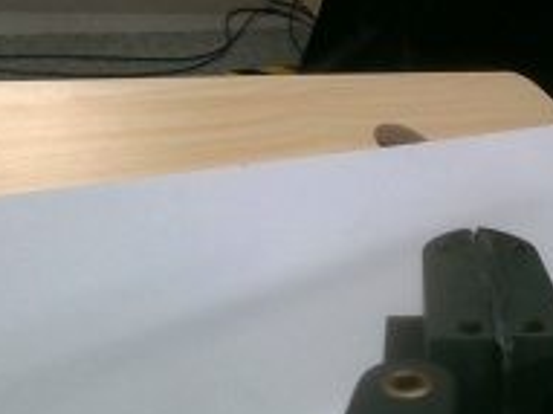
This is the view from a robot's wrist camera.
farther target (pixel 172,198, pixel 125,334): Pixel 172,198.
depth reading for pixel 328,348: 266 millimeters.
sensor-to-pixel 461,30 distance: 1313 millimeters.
pixel 537,192 depth (from camera): 415 millimeters.
farthest of pixel 519,24 and pixel 230,88: Pixel 519,24.
measured distance pixel 537,192 to pixel 328,348: 229 millimeters.
distance from pixel 519,24 to pixel 230,88: 932 millimeters.
